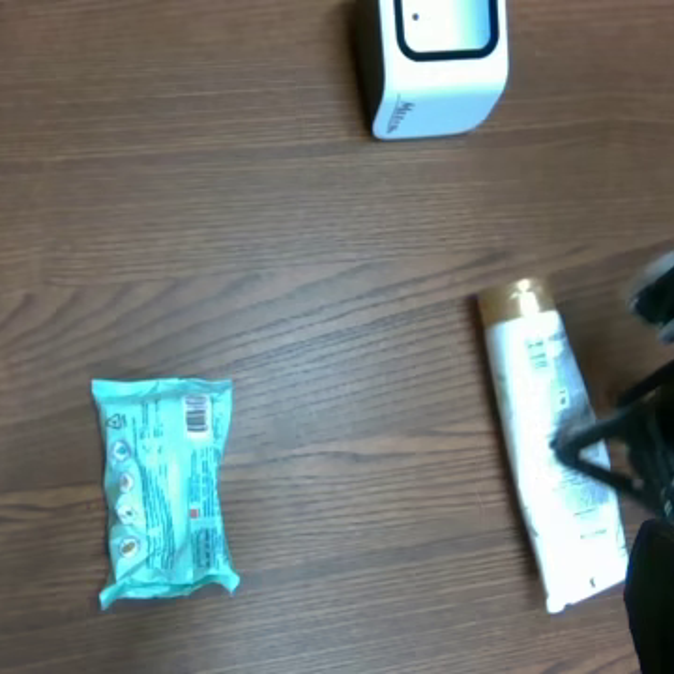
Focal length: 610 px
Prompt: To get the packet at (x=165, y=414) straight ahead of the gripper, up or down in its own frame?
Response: Down

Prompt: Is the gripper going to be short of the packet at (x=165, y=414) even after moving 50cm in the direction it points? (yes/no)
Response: No

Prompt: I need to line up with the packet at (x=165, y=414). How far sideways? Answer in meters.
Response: Left: 0.081m

